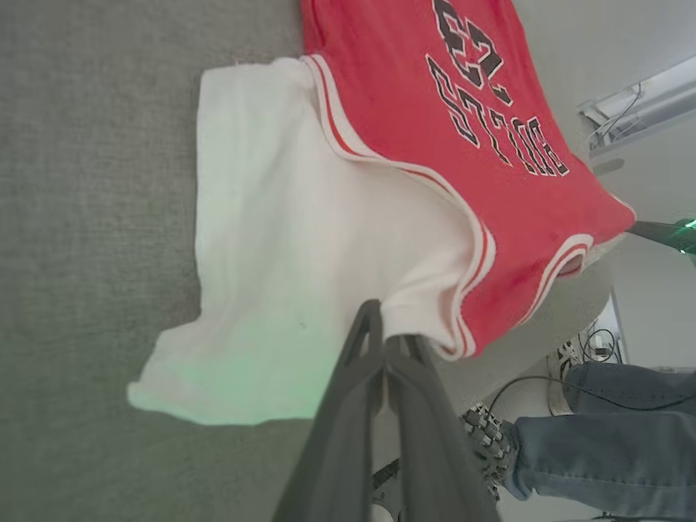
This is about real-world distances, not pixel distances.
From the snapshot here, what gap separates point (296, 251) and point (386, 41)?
156mm

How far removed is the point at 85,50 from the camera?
0.144 meters

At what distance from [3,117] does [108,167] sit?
0.111ft

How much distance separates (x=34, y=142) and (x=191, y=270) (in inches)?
2.71

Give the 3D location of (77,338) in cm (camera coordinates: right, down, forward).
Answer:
(-9.5, 2.7, 13.5)

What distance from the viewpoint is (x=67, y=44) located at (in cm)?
14.1

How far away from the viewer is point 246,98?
6.68 inches

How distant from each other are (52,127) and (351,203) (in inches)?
4.58

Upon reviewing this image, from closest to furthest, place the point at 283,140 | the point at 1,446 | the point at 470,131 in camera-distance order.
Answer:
the point at 1,446 < the point at 283,140 < the point at 470,131

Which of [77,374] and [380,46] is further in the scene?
[380,46]

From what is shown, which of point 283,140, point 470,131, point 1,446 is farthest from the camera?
point 470,131

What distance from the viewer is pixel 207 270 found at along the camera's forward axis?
0.526 feet

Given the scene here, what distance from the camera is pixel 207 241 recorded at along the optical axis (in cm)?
16.1

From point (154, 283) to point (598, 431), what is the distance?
2.384 ft

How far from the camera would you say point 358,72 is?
20.8 centimetres

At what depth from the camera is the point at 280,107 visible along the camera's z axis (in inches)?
6.86

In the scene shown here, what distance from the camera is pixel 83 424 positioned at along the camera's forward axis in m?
0.135

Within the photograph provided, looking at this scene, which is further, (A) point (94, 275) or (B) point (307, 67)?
(B) point (307, 67)

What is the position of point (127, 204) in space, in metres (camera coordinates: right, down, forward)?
(-0.085, -0.022, 0.146)

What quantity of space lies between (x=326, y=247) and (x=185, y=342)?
0.226ft

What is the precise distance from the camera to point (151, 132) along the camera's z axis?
154 millimetres

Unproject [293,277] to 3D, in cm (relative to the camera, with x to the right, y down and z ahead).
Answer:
(-2.4, 0.7, 16.0)
